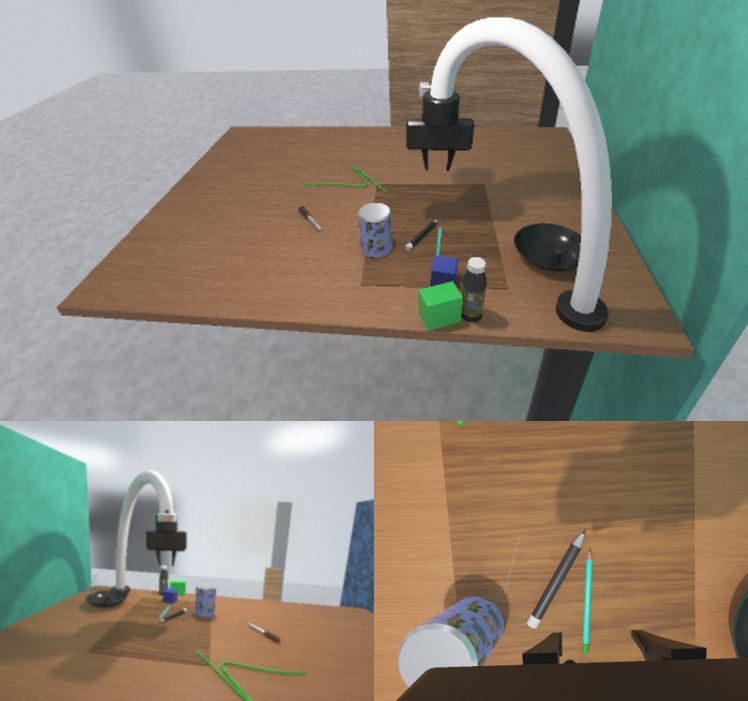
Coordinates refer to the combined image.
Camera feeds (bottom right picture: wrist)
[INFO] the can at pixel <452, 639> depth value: 230 millimeters
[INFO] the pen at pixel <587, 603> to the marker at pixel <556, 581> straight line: 50 millimeters
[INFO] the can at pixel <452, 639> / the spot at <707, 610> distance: 305 millimeters
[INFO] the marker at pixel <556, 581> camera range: 320 millimeters
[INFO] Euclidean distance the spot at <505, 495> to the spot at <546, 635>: 188 millimeters
